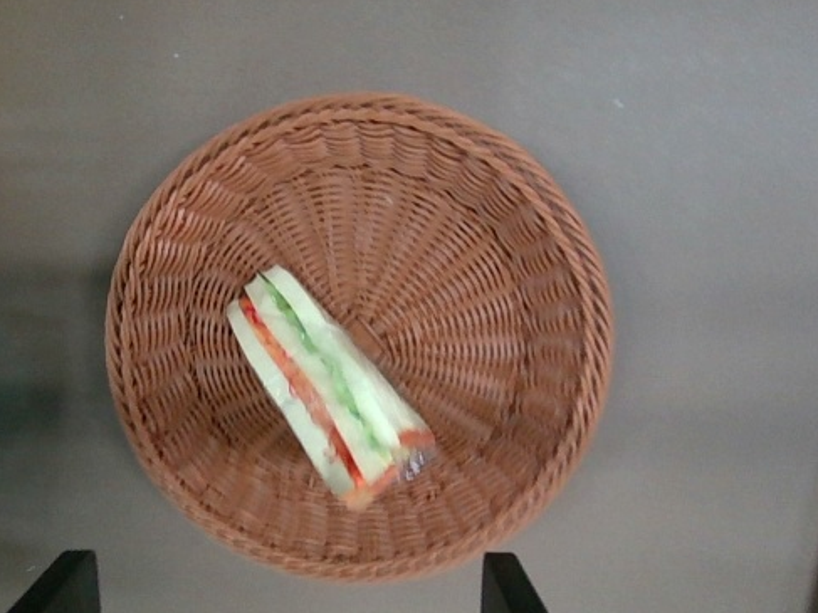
If a lidar swept both from the same distance, which of the round reddish-brown wicker basket located at column 508, row 277 or the sandwich would it hit with fewer beams? Return JSON.
Answer: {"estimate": "the sandwich"}
Is it a mistake to think the round reddish-brown wicker basket located at column 508, row 277 is smaller in real life than the sandwich? Return JSON.
Answer: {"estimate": "yes"}
